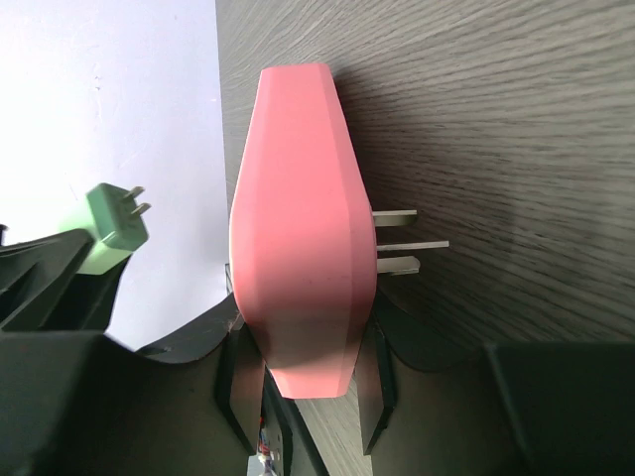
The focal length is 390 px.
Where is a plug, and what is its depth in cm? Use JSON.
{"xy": [109, 213], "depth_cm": 22.7}
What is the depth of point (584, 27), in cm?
7.2
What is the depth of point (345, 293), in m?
0.085
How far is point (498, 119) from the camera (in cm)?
9.3
